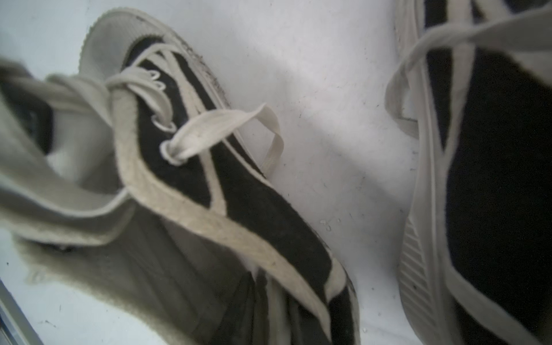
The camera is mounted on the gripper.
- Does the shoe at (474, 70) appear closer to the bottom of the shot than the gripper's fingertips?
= no
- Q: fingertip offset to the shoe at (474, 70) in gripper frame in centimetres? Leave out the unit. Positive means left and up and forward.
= [-7.1, +8.7, +1.2]
